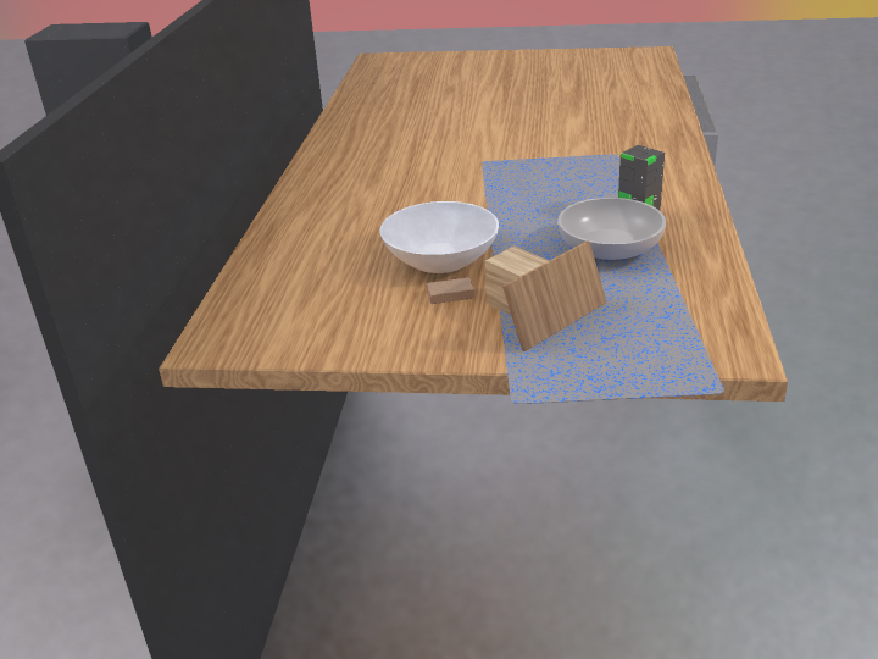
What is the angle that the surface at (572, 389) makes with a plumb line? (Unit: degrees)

90°

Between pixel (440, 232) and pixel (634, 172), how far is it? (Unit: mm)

270 mm

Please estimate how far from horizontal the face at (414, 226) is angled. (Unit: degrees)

51°

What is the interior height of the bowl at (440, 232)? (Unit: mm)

44 mm

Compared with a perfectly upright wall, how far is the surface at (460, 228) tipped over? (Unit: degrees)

44°

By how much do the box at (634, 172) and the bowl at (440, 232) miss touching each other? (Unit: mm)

183 mm

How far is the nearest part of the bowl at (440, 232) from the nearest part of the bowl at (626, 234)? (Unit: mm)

77 mm

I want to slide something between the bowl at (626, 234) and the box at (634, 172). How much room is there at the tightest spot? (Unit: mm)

6 mm

